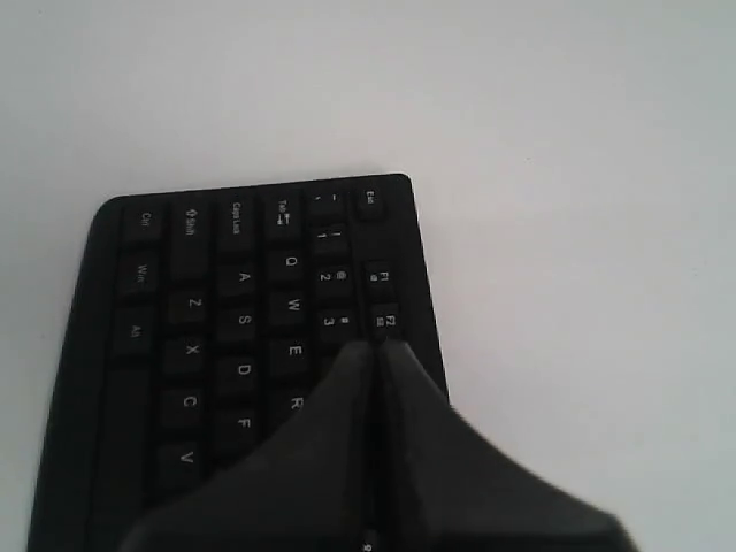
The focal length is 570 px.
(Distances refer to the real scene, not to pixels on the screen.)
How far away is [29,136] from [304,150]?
13.1 cm

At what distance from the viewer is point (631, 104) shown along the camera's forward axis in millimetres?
302

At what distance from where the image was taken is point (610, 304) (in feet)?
0.81

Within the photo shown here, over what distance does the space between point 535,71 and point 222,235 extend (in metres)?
0.19

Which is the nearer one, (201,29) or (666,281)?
(666,281)

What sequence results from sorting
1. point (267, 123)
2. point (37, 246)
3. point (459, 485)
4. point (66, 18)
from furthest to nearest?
point (66, 18) > point (267, 123) > point (37, 246) > point (459, 485)

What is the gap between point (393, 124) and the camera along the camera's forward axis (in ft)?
0.95

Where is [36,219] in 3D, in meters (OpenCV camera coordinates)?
(-0.147, -0.015, 0.254)

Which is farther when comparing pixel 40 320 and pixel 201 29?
pixel 201 29

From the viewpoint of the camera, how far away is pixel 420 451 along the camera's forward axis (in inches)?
2.88

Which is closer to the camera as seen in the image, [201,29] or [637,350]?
[637,350]

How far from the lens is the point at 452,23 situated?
12.81 inches

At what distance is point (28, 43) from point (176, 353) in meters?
0.21

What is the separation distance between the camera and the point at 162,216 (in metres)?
0.24

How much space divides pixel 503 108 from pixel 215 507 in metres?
0.27

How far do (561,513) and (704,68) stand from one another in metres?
0.34

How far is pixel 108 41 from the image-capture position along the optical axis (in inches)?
12.03

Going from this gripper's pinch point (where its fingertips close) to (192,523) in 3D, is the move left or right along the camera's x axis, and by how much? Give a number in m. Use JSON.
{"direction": "left", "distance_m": 0.018}

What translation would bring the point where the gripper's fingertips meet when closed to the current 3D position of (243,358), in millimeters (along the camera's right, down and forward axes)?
(-47, 5, 88)

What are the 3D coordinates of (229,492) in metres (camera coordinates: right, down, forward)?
(-0.015, 0.026, 0.061)

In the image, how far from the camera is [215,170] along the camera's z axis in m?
0.27

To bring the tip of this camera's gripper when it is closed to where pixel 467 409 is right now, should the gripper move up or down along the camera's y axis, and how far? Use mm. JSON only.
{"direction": "down", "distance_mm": 28}

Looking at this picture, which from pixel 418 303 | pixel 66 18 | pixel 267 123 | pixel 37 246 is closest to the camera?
pixel 418 303

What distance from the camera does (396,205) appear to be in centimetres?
24.5

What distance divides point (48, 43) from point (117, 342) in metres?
0.19

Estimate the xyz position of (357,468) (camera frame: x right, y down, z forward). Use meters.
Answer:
(-0.001, 0.026, 0.069)

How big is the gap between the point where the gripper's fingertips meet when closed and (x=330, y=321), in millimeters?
97
